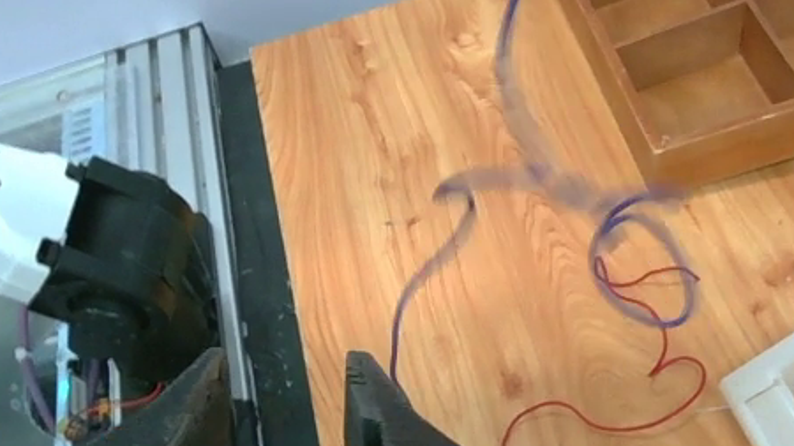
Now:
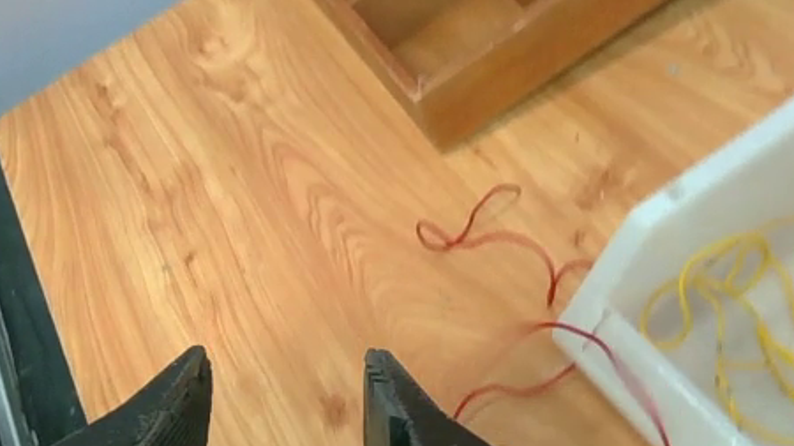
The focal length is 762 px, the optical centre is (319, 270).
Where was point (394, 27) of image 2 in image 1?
[644, 76]
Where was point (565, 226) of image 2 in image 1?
[748, 294]
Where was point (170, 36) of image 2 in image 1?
[428, 16]
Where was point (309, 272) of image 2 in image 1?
[514, 265]
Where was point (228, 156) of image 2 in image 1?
[462, 143]
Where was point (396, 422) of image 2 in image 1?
on the gripper
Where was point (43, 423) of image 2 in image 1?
[253, 319]
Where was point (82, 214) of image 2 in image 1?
[322, 154]
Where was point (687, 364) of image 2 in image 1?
out of view
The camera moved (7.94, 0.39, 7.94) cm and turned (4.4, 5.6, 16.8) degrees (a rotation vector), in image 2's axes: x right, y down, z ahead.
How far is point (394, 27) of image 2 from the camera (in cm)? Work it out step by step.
In image 1: (644, 76)
Lens distortion: small
Corrected for the turn = (644, 76) rotated by (-4.4, -5.6, -16.8) degrees = (498, 71)
Parallax in x = 498 - 394 = 104 px
Pixels from centre = 498 - 319 = 179 px
Depth = (focal length × move right - pixels from centre × move ahead) / parallax = (762 × 7.94 - 179 × 7.94) / 104 = (6050.28 - 1421.26) / 104 = 4629.02 / 104 = 44.5 cm
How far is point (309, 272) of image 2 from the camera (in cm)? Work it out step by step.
In image 1: (514, 265)
Lens distortion: small
Corrected for the turn = (514, 265) rotated by (-4.4, -5.6, -16.8) degrees = (436, 278)
Parallax in x = 436 - 309 = 127 px
Pixels from centre = 436 - 319 = 117 px
Depth = (focal length × move right - pixels from centre × move ahead) / parallax = (762 × 7.94 - 117 × 7.94) / 127 = (6050.28 - 928.98) / 127 = 5121.3 / 127 = 40.3 cm
